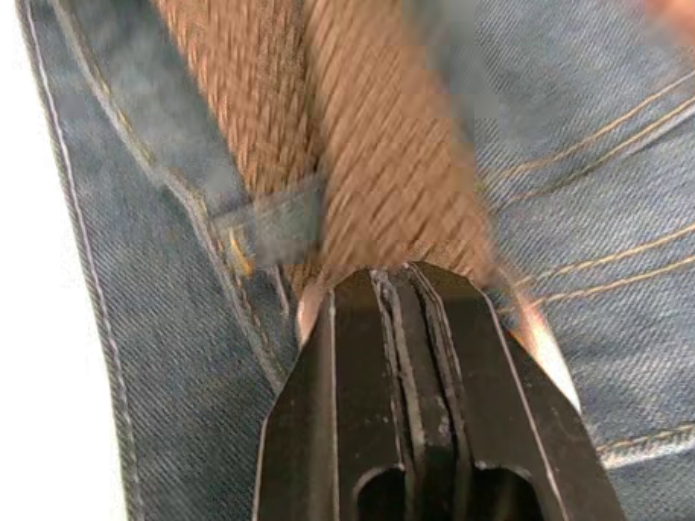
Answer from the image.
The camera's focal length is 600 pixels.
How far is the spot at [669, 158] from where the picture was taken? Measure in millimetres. Looking through the camera, the spot at [669, 158] is about 139 millimetres away.
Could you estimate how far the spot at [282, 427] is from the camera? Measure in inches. The estimated depth of the spot at [282, 427] from the camera is 2.4 inches.
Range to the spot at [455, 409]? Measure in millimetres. In this image, the depth of the spot at [455, 409] is roughly 61 millimetres.
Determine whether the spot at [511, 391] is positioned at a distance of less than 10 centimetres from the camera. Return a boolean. True
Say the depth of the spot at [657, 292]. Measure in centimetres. Relative to the camera, the spot at [657, 292] sits at a depth of 12.7 centimetres.
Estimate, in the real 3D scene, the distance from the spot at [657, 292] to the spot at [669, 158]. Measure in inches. The spot at [669, 158] lies at a distance from the spot at [657, 292] of about 1.4 inches.
